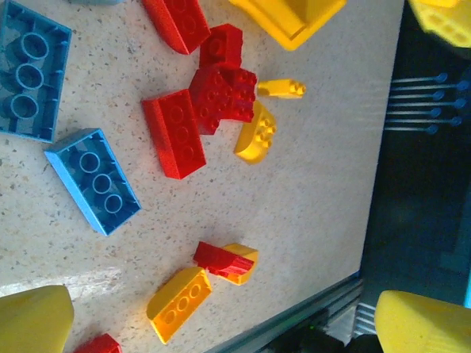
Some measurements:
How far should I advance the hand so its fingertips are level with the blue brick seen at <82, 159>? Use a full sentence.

The approach depth from the fingertips to the blue brick seen at <82, 159> is about 11.2 cm.

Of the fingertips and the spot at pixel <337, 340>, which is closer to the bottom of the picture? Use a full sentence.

The spot at pixel <337, 340> is nearer the bottom of the picture than the fingertips.

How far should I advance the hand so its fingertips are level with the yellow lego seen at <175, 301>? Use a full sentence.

The approach depth from the fingertips to the yellow lego seen at <175, 301> is about 12.4 cm.

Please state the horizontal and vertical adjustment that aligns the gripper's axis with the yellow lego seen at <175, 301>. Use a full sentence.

To center the yellow lego seen at <175, 301> on the tool axis, the gripper moves 3.9 cm to the left and 13.3 cm down.

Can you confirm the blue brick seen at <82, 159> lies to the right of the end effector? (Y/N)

N

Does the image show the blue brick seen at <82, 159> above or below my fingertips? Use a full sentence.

The blue brick seen at <82, 159> appears above the fingertips in the image.

